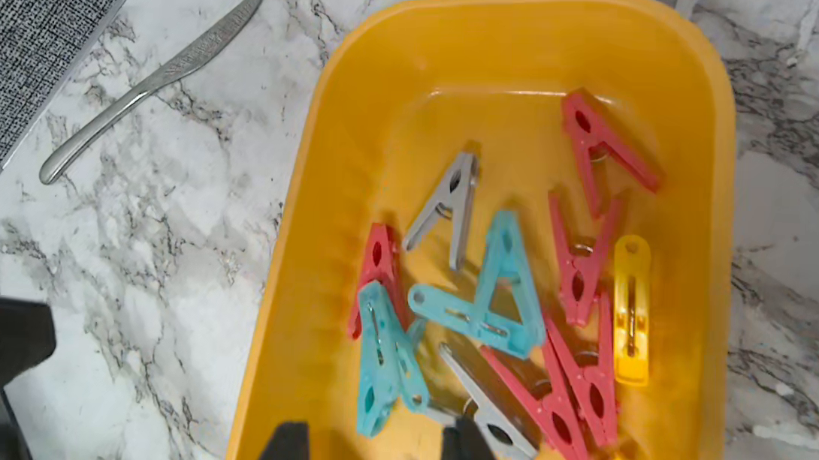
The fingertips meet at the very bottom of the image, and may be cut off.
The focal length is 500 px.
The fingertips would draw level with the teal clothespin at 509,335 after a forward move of 107 mm.
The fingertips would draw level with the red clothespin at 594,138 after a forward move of 152 mm.
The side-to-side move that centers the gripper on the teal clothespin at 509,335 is 59 mm to the right.
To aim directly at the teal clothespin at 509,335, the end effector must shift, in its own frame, down.
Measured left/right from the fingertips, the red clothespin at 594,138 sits 100 mm to the right.
